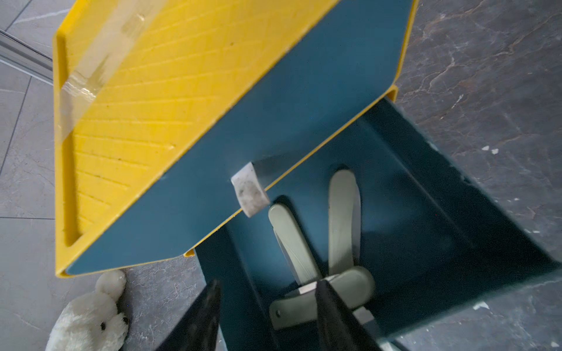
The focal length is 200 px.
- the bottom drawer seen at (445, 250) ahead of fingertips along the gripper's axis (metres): 0.045
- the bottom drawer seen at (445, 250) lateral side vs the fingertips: right
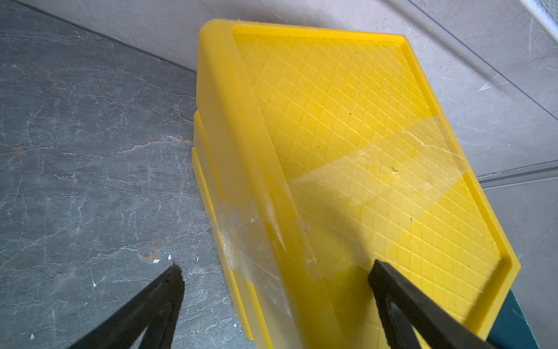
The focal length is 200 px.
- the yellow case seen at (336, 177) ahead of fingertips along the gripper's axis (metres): 0.028
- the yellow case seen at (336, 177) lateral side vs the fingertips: right
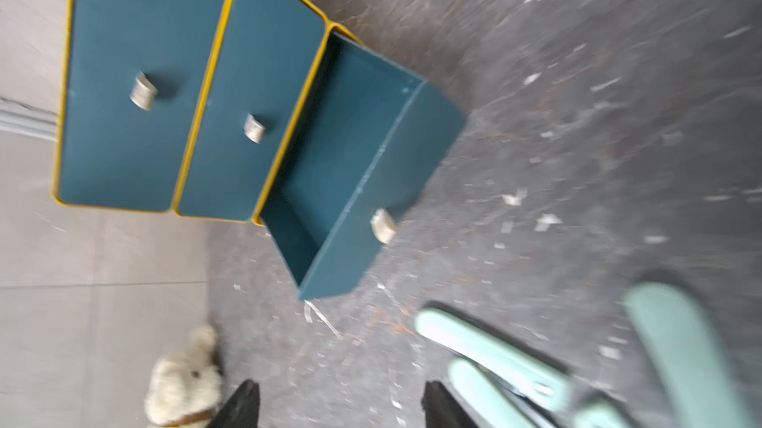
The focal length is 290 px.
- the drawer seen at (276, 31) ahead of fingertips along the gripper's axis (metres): 0.185
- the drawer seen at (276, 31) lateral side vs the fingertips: left
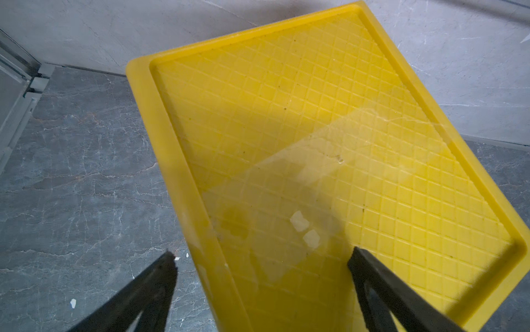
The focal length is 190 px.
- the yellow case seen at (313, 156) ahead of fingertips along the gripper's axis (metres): 0.035
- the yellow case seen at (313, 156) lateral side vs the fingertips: right
